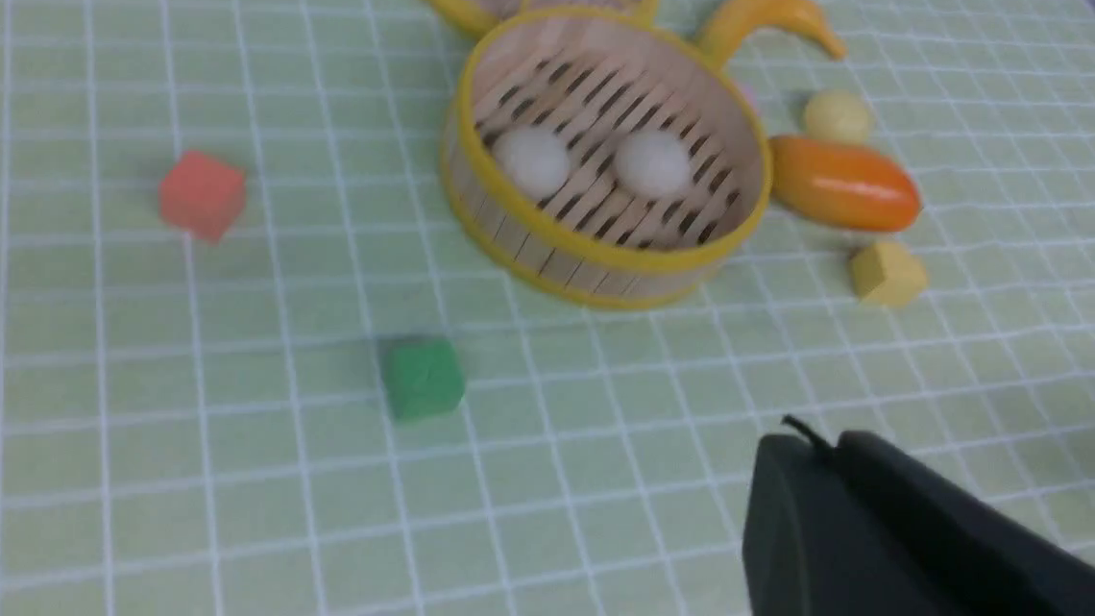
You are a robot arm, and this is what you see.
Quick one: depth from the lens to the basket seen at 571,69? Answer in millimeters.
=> 652 millimeters.
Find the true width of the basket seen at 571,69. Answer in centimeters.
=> 21.2 centimeters.
